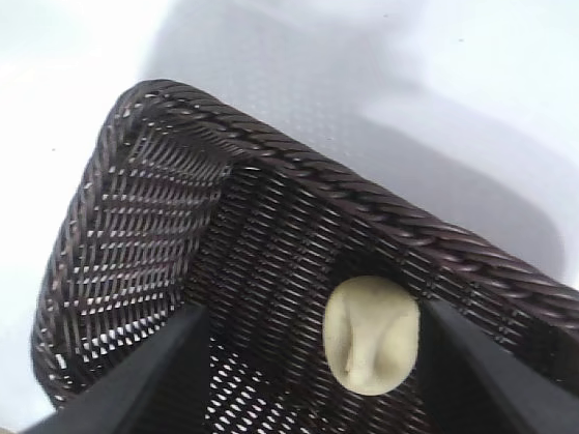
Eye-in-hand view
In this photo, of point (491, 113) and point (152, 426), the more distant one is point (491, 113).
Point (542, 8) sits 27.8 cm from the camera.
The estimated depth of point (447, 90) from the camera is 30.0 cm.
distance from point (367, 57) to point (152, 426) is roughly 26.8 cm
